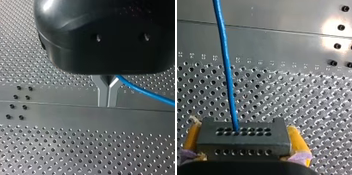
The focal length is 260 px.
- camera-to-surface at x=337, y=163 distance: 0.53 metres.
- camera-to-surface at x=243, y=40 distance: 0.44 metres.
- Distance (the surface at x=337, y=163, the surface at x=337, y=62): 0.21 metres.
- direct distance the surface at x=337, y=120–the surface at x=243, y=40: 0.23 metres.
